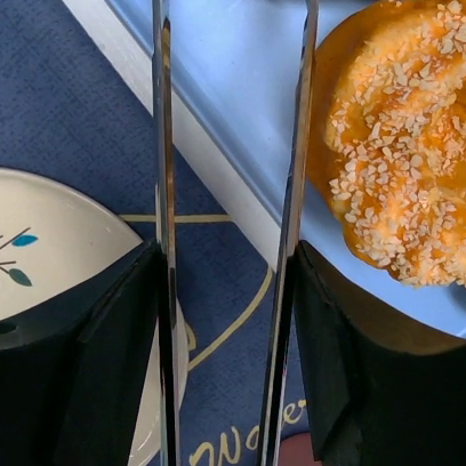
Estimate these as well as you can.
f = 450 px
> which object is farther from the fingertips, the bread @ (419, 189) or the plate @ (13, 231)? just the name please.
the plate
> Moving the blue tray @ (236, 38) toward the bread: is that a move to the left or to the right in this view?
right
> To get to the bread, does the blue tray @ (236, 38) need to travel up or down in the frame?
down
